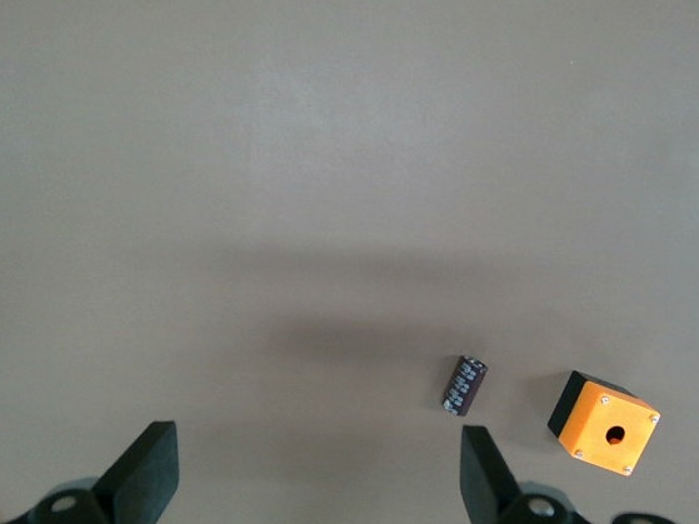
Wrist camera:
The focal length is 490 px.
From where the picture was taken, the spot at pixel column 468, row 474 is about 14.1 centimeters away.
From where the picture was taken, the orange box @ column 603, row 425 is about 51.3 centimeters away.
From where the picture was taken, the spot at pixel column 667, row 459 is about 58.7 centimeters away.
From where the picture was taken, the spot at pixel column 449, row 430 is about 57.4 centimeters away.
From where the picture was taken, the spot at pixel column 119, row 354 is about 54.9 centimeters away.
